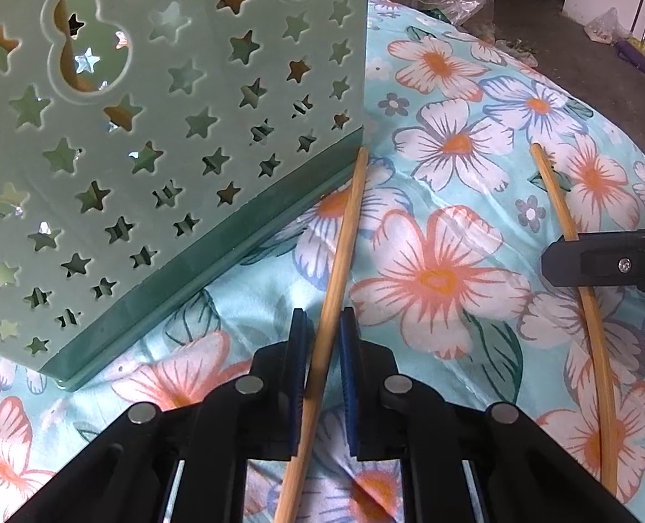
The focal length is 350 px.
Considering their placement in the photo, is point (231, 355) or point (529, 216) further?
point (529, 216)

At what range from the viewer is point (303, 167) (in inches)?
5.41

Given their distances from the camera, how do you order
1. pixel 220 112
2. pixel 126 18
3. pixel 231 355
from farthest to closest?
pixel 231 355 > pixel 220 112 > pixel 126 18

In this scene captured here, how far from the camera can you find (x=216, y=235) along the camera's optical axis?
0.127 meters

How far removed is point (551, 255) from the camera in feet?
0.398

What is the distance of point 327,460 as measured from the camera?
0.098m

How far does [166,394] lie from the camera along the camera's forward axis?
4.16 inches

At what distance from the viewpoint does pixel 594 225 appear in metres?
0.135

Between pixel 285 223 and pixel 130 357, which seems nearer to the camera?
pixel 130 357

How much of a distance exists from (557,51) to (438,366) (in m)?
1.934

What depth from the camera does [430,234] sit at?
13.7 cm

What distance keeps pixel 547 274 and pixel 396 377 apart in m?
0.089

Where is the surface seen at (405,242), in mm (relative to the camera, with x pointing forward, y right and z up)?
(136, 33, 7)

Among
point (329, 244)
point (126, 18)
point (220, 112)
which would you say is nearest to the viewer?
point (126, 18)

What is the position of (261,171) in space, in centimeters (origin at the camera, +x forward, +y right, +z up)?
(12.2, -2.2, 3.3)

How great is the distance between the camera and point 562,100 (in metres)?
0.169

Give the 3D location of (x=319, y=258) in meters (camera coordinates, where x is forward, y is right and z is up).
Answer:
(0.131, -0.001, 0.001)

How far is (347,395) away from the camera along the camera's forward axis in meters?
0.084

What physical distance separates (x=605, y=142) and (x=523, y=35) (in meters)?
1.786

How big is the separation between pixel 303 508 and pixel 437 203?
13.0 centimetres

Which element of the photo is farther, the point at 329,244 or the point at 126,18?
the point at 329,244

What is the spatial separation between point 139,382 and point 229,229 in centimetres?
6.9

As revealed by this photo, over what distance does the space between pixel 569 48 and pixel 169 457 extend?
2.158 metres
